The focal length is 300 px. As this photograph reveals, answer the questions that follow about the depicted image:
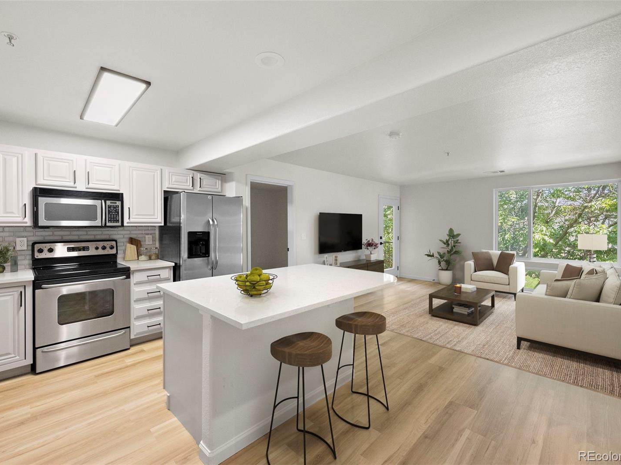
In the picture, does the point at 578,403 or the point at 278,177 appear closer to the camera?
the point at 578,403

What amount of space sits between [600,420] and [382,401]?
1.47m

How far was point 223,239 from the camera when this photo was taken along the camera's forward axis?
3.80 metres

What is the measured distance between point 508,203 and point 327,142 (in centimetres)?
473

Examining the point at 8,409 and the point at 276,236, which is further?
the point at 276,236

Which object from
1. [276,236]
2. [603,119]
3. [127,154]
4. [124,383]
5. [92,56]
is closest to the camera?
[92,56]

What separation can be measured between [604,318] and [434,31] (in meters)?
3.10

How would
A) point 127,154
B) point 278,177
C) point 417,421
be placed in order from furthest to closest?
point 278,177 > point 127,154 > point 417,421

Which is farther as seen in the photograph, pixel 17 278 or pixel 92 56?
pixel 17 278

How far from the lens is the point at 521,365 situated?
3007 mm

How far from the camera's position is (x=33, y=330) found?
266 cm

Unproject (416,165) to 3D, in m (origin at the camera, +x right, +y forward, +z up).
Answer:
(1.80, 5.18, 1.15)

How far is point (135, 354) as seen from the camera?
3.12m

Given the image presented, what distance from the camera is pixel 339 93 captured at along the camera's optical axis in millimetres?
2066

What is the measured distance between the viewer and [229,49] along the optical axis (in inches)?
68.2

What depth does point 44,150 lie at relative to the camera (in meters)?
2.99

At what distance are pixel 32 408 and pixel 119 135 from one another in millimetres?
2659

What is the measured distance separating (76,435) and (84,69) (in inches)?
95.1

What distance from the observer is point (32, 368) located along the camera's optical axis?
272cm

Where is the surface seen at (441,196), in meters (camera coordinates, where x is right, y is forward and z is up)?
(3.08, 7.19, 0.85)

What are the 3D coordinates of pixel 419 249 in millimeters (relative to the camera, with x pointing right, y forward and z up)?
(2722, 7593, -432)

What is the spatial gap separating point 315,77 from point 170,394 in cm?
252

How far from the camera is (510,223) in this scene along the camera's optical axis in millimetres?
6350
